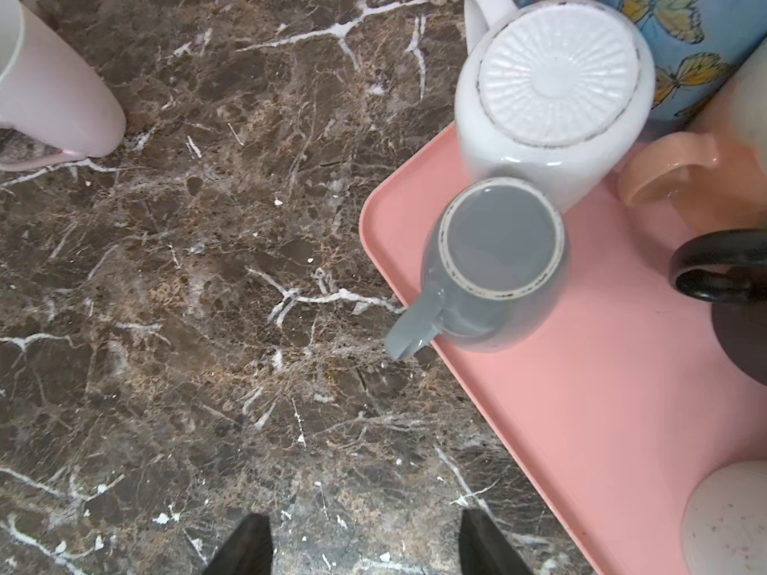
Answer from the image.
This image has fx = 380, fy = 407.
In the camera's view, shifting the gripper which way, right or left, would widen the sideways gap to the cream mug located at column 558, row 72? left
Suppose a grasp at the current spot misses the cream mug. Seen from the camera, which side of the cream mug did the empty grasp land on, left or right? left
